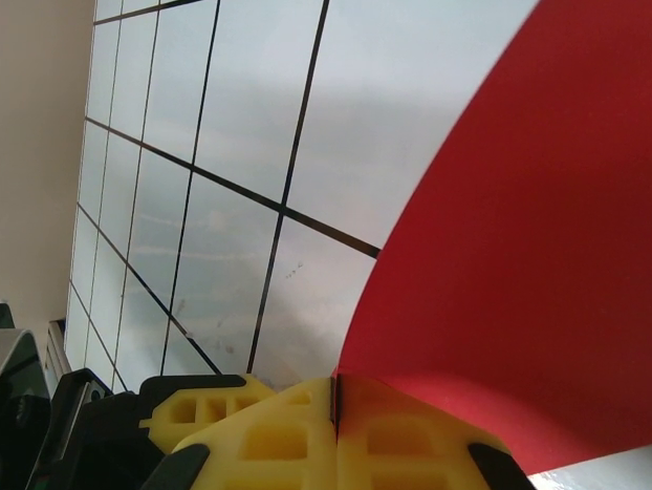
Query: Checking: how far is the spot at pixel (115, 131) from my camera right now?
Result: 380 mm from the camera.
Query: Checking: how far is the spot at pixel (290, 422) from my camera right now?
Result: 70 mm from the camera.
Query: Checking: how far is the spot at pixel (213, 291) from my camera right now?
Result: 233 mm from the camera.
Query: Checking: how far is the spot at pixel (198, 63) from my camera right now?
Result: 252 mm from the camera.
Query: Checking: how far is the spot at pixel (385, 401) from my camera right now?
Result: 76 mm from the camera.
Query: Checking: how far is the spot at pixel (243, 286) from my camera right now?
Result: 209 mm from the camera.
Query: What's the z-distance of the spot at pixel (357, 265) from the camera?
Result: It's roughly 150 mm from the lens.
